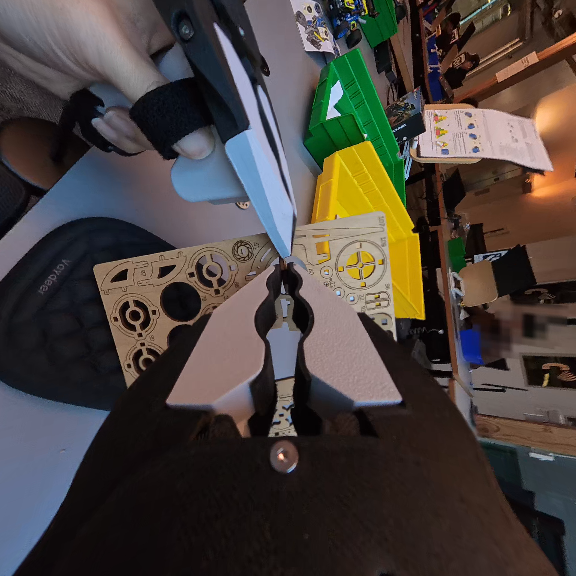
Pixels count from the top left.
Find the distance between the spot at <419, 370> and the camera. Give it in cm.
7.3
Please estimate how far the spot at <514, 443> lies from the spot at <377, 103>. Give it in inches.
106.4
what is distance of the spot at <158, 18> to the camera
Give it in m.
0.115
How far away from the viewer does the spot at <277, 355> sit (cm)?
30.3
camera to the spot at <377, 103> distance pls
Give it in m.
0.534
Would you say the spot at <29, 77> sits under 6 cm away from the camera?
no
